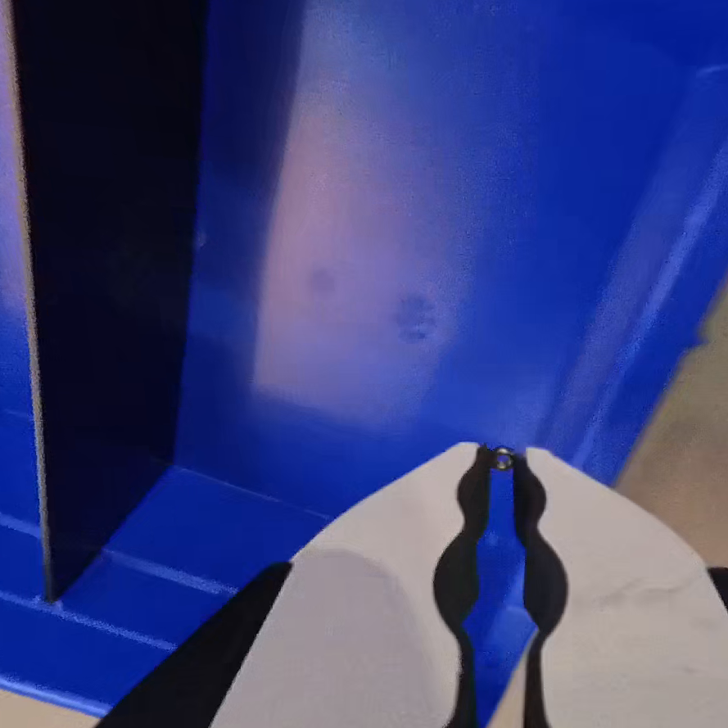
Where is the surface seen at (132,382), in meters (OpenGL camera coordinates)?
(-0.069, -0.009, -0.231)

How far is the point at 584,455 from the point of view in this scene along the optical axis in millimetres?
177

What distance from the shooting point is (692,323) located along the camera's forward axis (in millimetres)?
156

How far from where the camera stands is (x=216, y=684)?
75mm

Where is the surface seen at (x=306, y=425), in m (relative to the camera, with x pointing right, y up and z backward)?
(-0.019, -0.025, -0.256)

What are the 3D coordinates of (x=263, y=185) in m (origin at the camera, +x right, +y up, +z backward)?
(-0.027, 0.050, -0.228)

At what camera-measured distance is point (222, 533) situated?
0.836 ft

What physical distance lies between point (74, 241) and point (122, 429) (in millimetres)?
70

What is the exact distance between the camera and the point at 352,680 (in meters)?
0.072

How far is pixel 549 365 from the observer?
22.0 cm

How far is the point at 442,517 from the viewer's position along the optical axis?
0.101m

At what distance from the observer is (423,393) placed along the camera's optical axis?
237 mm

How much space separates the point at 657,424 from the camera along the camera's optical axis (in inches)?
8.57
